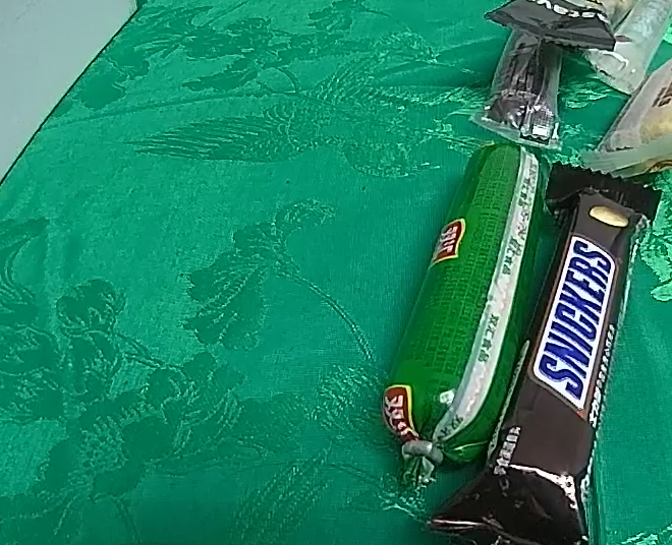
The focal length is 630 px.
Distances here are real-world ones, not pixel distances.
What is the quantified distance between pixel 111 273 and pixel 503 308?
116 millimetres

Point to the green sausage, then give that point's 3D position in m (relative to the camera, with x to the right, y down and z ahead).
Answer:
(474, 311), at (0.029, 0.008, 0.131)

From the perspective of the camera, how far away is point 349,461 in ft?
0.425

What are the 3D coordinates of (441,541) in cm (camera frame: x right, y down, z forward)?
(2.0, 5.2, 11.4)

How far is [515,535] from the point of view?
10.3 centimetres

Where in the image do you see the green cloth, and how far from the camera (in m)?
(232, 311), 0.165 m

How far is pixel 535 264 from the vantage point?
0.147 metres

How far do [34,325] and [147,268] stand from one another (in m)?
0.038

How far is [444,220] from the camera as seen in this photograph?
0.596ft

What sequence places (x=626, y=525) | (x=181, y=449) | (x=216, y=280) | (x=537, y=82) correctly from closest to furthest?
(x=626, y=525), (x=181, y=449), (x=216, y=280), (x=537, y=82)

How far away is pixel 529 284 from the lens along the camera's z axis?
5.60 inches

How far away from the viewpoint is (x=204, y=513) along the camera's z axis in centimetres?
12.4

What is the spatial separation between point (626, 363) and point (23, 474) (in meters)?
0.150

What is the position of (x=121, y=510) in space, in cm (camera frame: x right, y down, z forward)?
(-4.9, 5.0, 12.6)

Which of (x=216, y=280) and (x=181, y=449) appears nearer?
(x=181, y=449)

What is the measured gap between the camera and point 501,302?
13.3 cm

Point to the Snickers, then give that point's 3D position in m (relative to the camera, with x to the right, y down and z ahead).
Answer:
(563, 380), at (0.044, 0.021, 0.116)

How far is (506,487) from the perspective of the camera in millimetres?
105

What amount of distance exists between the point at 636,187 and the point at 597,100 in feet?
0.305

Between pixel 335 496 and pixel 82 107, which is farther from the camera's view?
pixel 82 107
